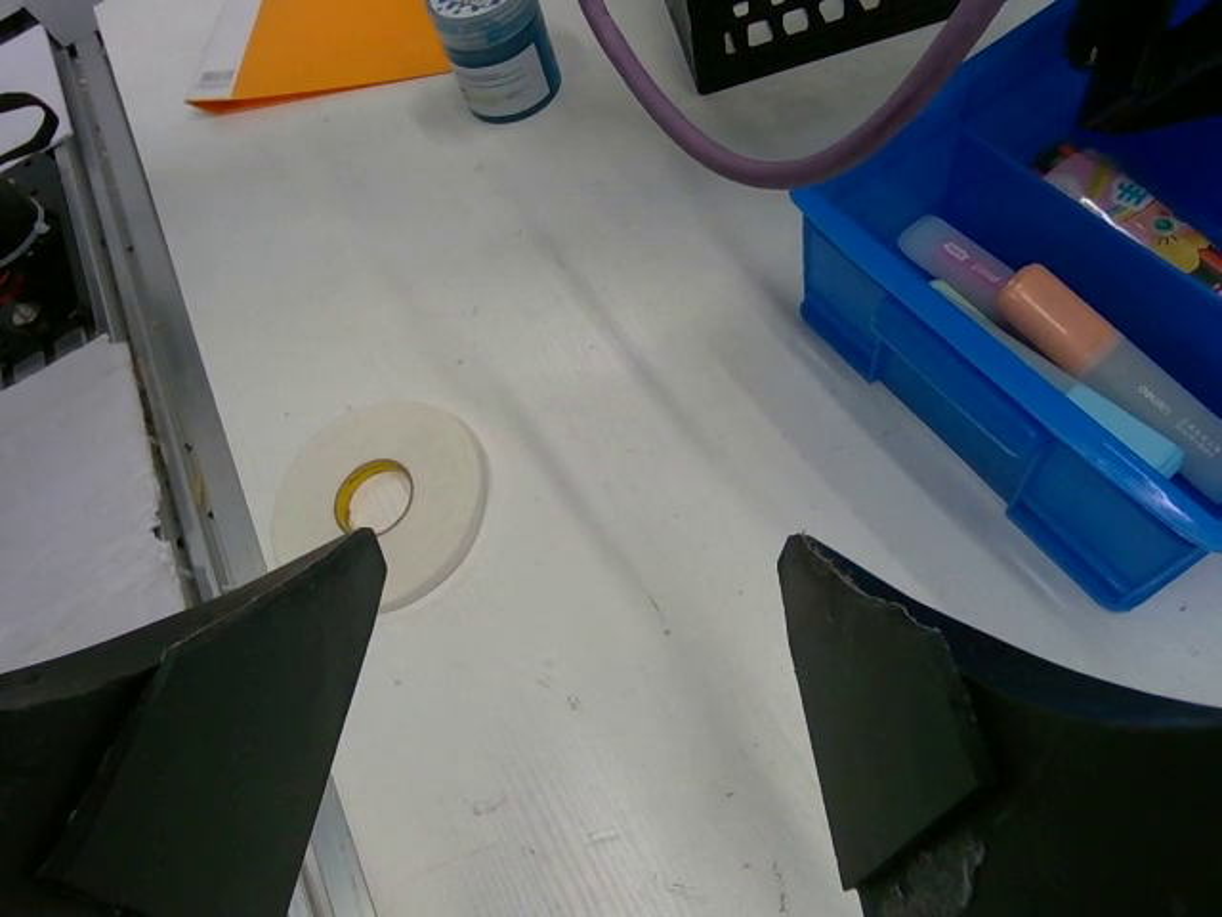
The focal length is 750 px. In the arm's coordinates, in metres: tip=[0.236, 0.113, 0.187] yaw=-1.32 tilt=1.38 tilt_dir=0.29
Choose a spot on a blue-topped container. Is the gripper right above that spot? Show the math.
Blue-topped container: pixel (493, 48)
Where the gripper would land: (678, 711)
Error right in the picture ~ -0.090 m
Error up in the picture ~ 0.363 m
Picture right, in the arm's axes = (cos(yaw), sin(yaw)) = (cos(-1.32), sin(-1.32)) = (0.248, -0.969)
Picture up, in the arm's axes = (-sin(yaw), cos(yaw)) = (0.969, 0.248)
Move = error right * picture right + error up * picture up = -0.090 * (0.248, -0.969) + 0.363 * (0.969, 0.248) = (0.329, 0.177) m
Goal = tip + move = (0.236, 0.113) + (0.329, 0.177) = (0.565, 0.290) m
Length of the move = sqrt(0.329**2 + 0.177**2) = 0.374 m
Lined up (within 0.02 m)? 0.374 >= 0.02, so no
